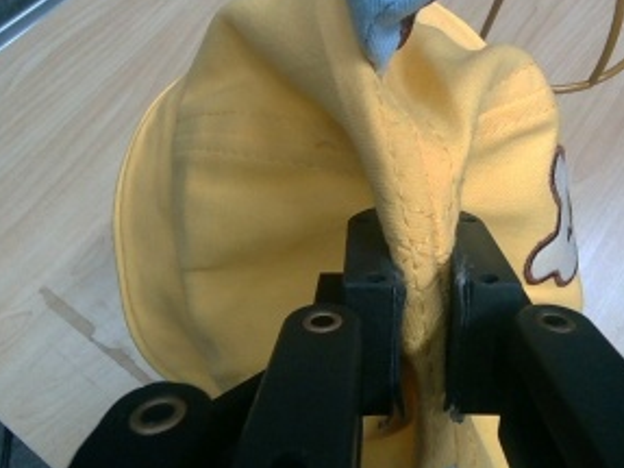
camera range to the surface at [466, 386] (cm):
8.0
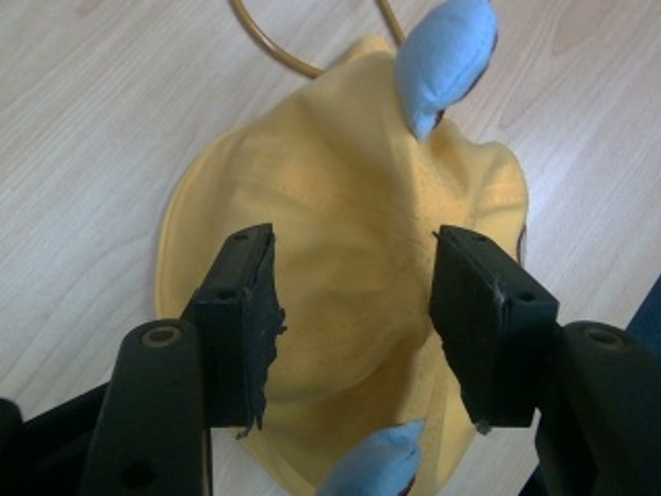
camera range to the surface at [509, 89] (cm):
26.6
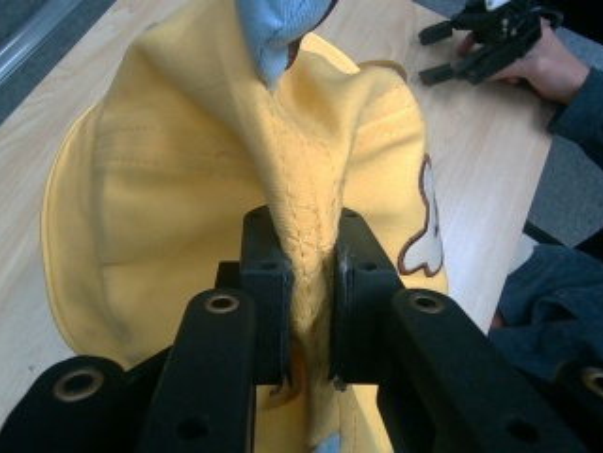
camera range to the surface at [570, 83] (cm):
52.5
